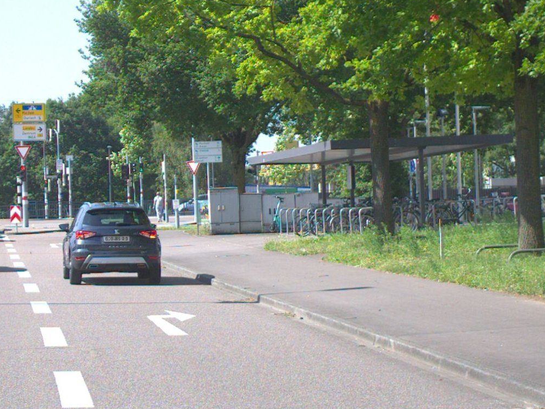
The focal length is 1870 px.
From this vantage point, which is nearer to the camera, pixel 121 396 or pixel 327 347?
pixel 121 396

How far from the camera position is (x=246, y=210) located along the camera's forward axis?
64.9 m

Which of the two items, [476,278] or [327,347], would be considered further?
[476,278]

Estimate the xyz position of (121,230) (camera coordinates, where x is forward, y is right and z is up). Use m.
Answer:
(33.98, -2.75, -0.47)

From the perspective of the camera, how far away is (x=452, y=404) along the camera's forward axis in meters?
14.2

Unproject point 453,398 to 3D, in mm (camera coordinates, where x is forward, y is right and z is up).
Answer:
(14649, 1414, -1503)

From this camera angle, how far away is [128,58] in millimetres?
67002

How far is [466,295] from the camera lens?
25.7 m

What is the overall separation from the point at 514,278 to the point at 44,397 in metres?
13.4

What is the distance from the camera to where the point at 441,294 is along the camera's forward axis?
26.0 meters

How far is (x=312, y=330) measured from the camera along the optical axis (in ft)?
72.3

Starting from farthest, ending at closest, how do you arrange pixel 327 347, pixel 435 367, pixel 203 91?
pixel 203 91 → pixel 327 347 → pixel 435 367

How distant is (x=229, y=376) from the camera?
54.3ft

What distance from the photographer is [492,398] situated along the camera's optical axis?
47.8 ft

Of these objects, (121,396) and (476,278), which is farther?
(476,278)

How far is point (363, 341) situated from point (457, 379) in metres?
4.16

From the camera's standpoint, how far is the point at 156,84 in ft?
222

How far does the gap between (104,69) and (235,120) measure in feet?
20.3

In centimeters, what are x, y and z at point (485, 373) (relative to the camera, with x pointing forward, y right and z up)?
(1608, 182, -144)

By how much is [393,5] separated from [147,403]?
64.3 ft

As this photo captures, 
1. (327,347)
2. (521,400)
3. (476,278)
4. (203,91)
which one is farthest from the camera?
(203,91)

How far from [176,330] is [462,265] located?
32.4ft

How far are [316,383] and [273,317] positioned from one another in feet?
28.3
